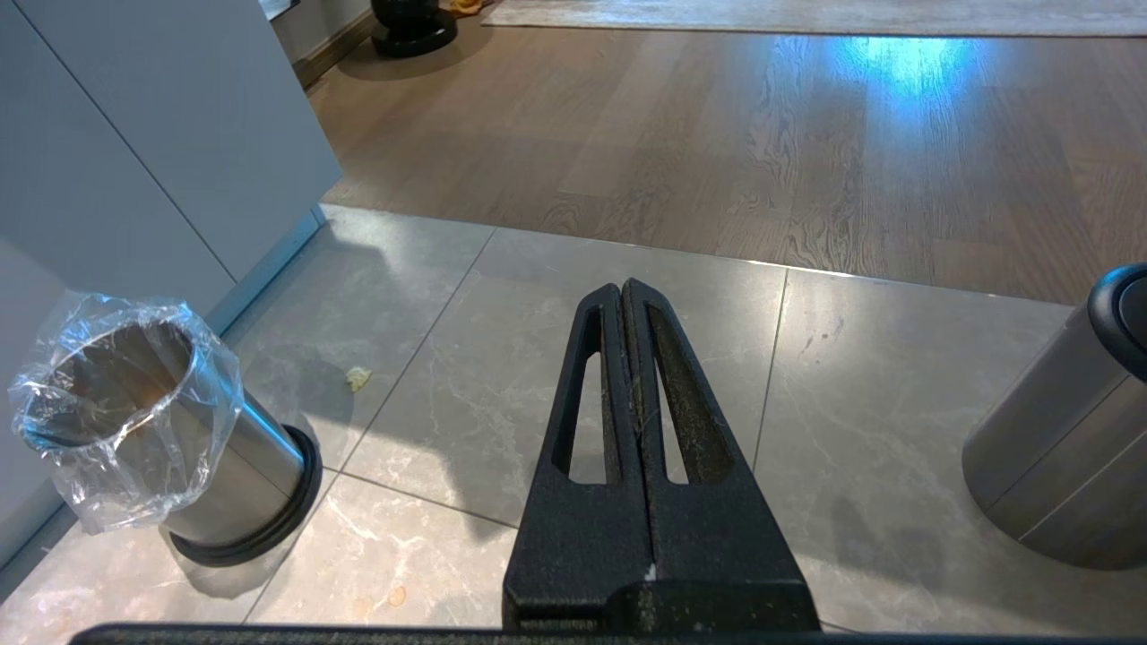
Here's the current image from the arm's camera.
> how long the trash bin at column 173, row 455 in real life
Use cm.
39 cm.
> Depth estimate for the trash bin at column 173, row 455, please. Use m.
0.63 m.
